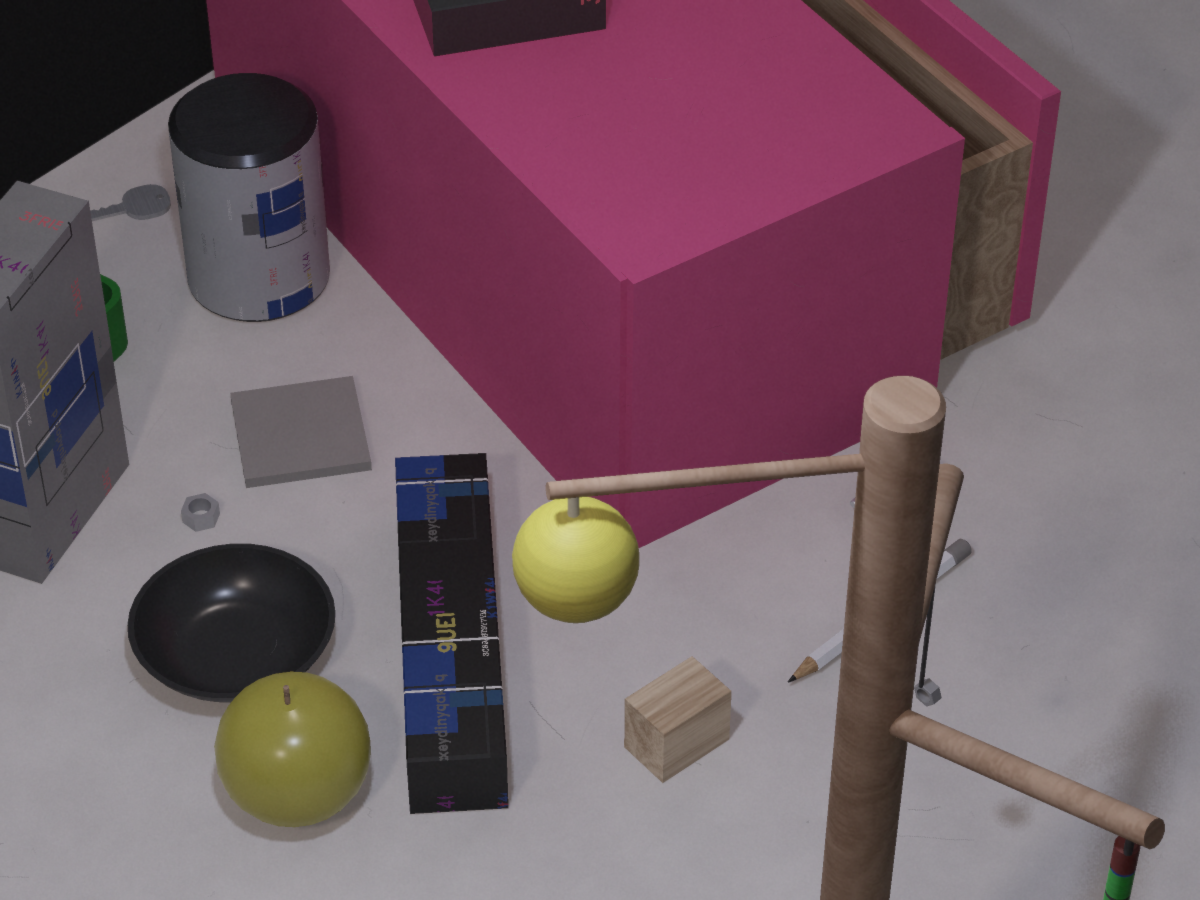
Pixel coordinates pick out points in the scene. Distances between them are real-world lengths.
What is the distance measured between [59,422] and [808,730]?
372mm

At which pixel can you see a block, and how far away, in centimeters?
(677, 719), 132.3 centimeters

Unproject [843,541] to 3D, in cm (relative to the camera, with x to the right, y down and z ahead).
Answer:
(11.6, 4.4, 144.5)

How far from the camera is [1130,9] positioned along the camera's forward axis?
68.67 inches

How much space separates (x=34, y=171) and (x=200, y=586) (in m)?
0.64

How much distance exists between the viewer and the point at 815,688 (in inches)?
54.34

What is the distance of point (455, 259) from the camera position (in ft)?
4.83

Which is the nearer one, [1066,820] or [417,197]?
[1066,820]

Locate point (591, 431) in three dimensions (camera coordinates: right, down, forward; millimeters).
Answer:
(-4, -9, 1413)

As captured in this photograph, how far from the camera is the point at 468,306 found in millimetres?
1481

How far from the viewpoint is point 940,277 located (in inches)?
56.96

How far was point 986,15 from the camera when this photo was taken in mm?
1740

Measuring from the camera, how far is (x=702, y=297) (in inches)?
53.23

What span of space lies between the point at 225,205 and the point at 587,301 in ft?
0.76

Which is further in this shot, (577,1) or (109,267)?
(109,267)

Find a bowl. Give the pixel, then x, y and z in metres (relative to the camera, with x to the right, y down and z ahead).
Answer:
(230,619), at (-0.172, 0.079, 1.404)

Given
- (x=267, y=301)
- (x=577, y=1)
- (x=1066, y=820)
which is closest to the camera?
(x=1066, y=820)

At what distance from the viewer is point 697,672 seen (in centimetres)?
134.2

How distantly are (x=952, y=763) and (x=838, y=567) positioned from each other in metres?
0.13
